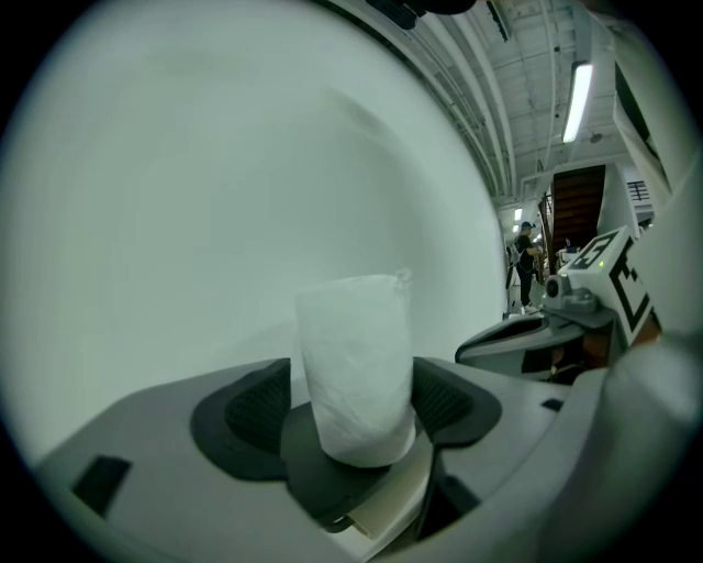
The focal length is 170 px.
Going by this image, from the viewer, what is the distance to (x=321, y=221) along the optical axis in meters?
0.16

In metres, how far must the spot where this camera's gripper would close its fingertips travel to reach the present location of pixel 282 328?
0.07

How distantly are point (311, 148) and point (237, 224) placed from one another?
0.395 feet

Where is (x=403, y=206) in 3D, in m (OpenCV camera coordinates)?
(0.086, -0.125, 0.260)

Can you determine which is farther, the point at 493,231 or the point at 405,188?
the point at 493,231

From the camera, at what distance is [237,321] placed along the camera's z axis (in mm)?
106

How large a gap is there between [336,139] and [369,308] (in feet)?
0.74

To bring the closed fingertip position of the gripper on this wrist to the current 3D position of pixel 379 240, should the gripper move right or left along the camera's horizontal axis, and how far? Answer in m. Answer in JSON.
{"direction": "right", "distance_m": 0.027}

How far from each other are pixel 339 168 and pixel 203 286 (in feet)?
0.61

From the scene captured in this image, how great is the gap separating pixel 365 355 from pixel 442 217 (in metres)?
0.43

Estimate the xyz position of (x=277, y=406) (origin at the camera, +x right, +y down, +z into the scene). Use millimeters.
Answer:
(-36, 60, 64)

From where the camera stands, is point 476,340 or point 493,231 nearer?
point 476,340

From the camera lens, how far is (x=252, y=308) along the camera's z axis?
0.372ft

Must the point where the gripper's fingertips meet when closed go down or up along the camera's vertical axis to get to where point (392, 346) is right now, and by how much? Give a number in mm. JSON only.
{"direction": "up", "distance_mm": 21}

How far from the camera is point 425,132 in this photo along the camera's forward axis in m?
0.43

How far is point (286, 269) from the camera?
0.434 feet

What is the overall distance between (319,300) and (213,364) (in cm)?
9.9

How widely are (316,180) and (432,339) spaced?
1.042 ft

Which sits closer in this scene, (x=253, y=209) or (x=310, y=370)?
(x=310, y=370)

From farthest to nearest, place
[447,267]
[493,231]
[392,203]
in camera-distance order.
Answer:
[493,231] → [447,267] → [392,203]

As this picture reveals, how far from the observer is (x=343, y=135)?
0.611 feet

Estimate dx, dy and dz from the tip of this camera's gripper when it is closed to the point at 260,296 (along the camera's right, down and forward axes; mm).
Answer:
(-79, -41, 8)

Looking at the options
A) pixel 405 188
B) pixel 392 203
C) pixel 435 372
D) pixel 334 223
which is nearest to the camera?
pixel 435 372

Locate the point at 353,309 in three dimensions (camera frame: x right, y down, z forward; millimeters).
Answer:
(0, 14, 75)

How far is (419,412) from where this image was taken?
0.07 meters

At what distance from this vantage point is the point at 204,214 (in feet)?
0.30

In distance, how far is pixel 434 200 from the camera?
0.36m
